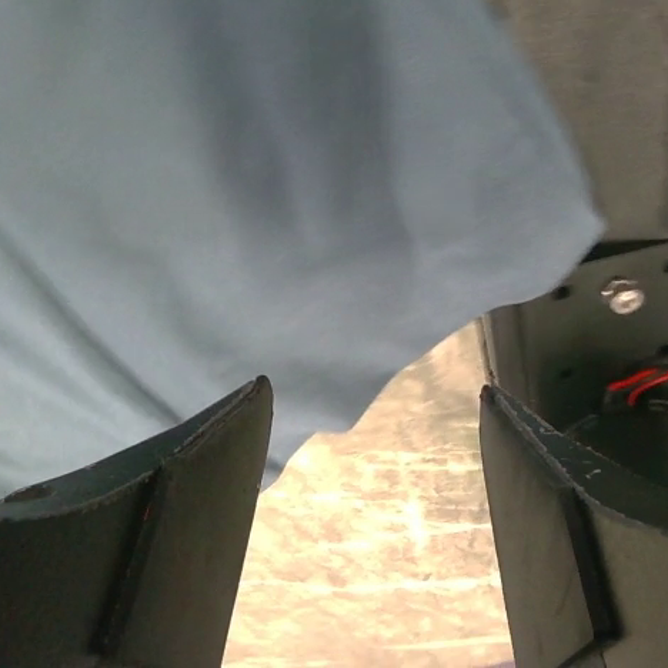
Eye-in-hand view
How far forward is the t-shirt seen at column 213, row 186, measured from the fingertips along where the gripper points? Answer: Roughly 2.4 inches.
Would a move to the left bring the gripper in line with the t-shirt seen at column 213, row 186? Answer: Yep.
